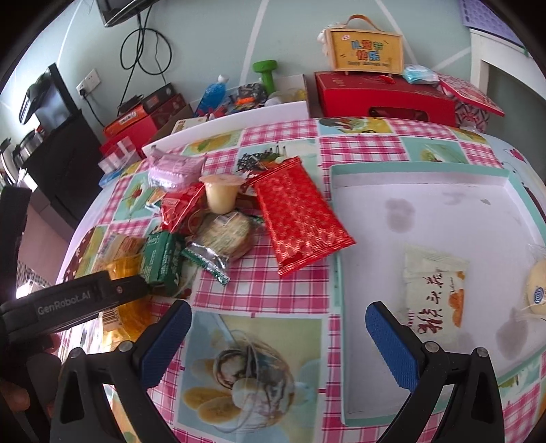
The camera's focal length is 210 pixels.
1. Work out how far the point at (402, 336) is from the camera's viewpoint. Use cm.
7 cm
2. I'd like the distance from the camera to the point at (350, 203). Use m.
0.21 m
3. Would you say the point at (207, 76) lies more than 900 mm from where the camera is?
No
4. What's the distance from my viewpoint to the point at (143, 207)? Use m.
0.30 m
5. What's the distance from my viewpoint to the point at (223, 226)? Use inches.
8 in
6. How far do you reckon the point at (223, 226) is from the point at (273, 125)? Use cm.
22 cm
